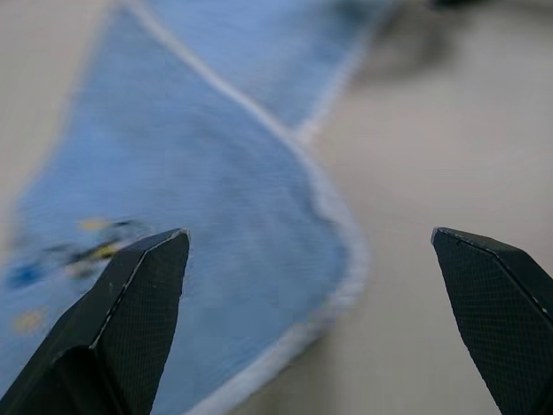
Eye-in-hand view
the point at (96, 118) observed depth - 22.7 cm.
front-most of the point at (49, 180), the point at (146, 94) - The point at (49, 180).
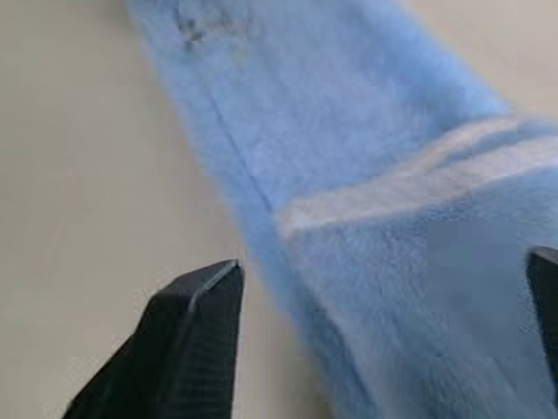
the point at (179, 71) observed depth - 21.0 cm.
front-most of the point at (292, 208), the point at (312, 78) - The point at (292, 208).
